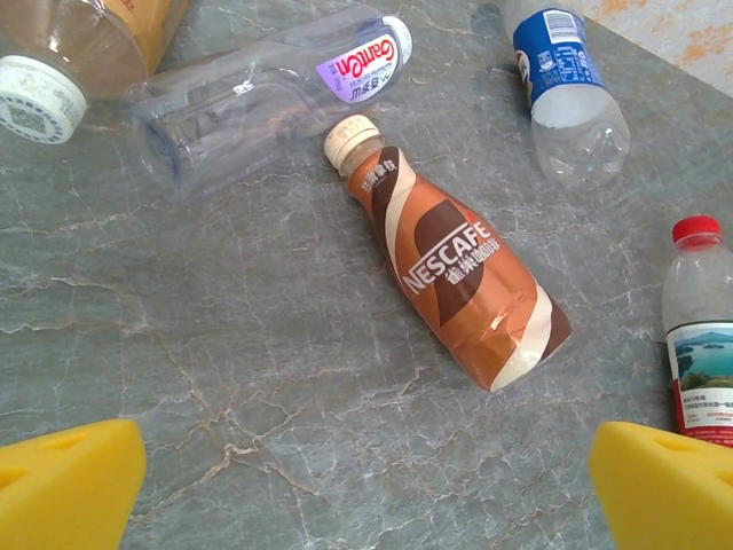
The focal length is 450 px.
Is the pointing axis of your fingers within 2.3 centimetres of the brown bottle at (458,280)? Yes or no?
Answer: no
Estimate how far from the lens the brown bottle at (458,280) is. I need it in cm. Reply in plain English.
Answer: The camera is 21.8 centimetres from the brown bottle at (458,280).
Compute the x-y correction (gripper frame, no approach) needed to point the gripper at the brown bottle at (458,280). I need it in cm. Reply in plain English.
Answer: The in-plane displacement from the gripper axis to the brown bottle at (458,280) amounts to 4.4 centimetres right and 2.5 centimetres down.
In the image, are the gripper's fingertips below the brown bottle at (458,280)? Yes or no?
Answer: Yes.
